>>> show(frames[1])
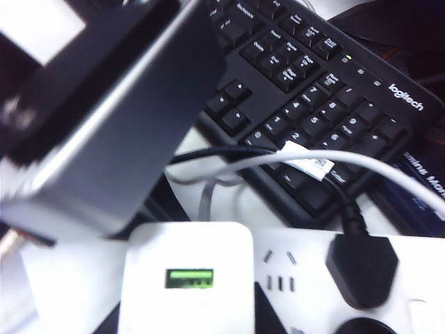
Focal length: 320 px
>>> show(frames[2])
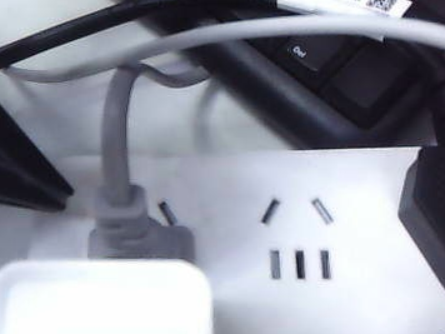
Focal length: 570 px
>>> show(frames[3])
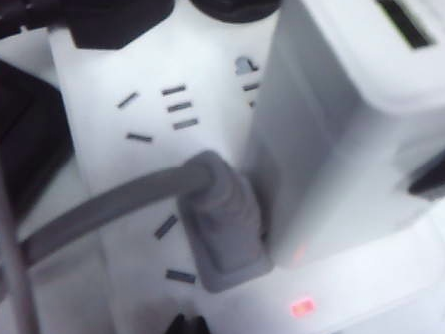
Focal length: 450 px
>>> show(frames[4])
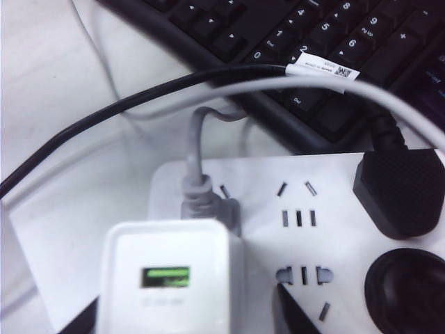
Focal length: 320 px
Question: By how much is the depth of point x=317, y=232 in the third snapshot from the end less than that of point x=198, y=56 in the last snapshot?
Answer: 0.052 m

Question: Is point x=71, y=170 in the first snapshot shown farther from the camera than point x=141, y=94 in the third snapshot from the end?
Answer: no

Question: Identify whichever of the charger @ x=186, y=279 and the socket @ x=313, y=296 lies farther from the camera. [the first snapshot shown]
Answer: the socket

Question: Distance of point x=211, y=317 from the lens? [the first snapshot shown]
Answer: ~0.074 m

